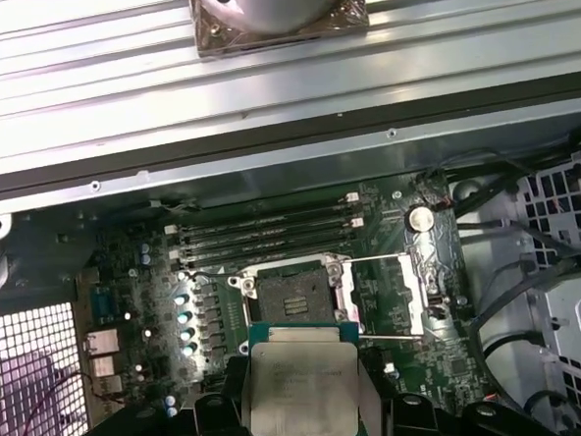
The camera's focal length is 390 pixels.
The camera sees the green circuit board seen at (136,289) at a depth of 319 millimeters.
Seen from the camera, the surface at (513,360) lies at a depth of 328 millimeters.
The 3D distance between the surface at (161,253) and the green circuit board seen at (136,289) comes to 36 millimeters.
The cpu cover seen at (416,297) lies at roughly 319 millimeters from the camera.
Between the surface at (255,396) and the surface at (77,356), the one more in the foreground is the surface at (255,396).
